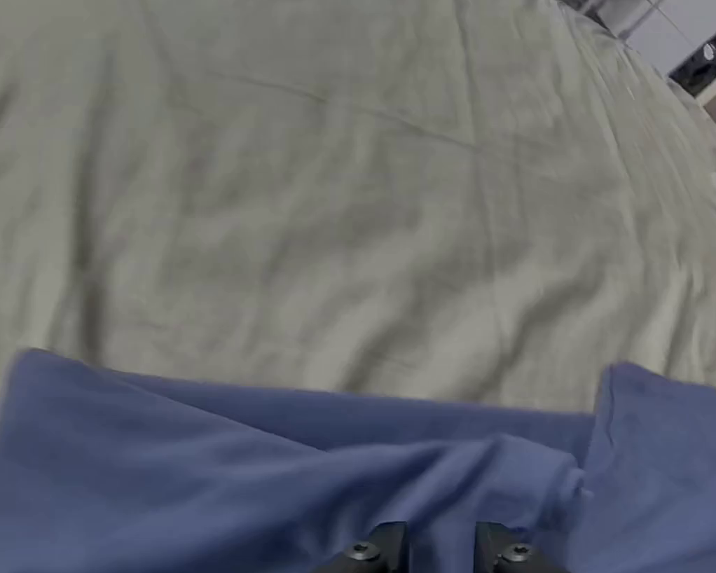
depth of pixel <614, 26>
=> 264.3 cm
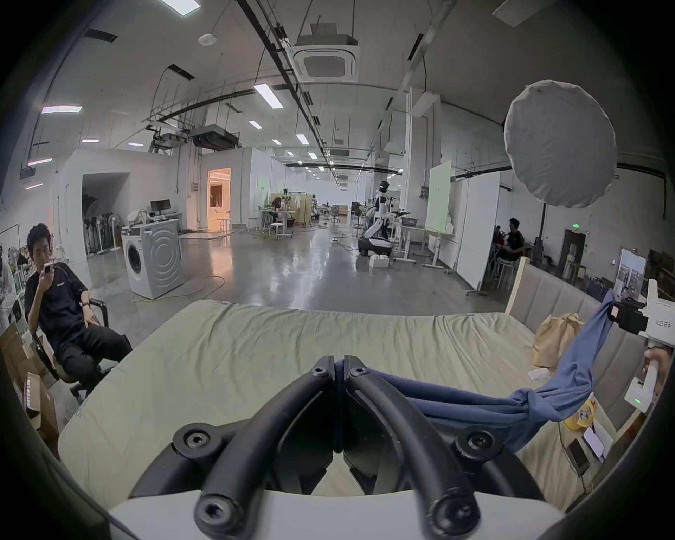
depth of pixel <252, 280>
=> 255.6 cm
